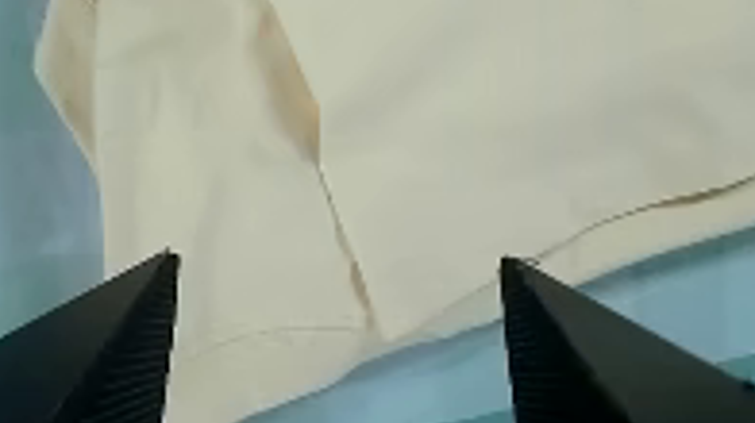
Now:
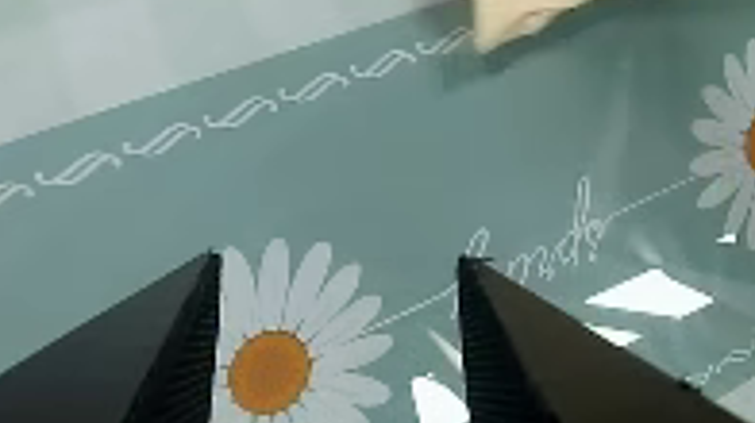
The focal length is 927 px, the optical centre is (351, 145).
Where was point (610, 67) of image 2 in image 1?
out of view
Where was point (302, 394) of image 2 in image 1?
out of view
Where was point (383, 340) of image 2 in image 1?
out of view
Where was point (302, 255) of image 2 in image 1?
out of view
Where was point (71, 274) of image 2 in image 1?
out of view
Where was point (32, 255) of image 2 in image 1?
out of view
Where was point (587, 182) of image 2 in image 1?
out of view
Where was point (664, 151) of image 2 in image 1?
out of view
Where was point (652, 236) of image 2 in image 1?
out of view
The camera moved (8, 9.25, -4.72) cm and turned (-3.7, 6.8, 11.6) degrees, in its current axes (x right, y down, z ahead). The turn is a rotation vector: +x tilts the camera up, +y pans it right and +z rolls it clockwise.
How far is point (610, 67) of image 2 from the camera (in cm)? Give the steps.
Match in image 1: out of view, so can't triangulate
Depth by eye ≈ 46.0 cm
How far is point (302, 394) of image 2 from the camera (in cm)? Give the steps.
Match in image 1: out of view, so can't triangulate
Depth by eye ≈ 40.7 cm
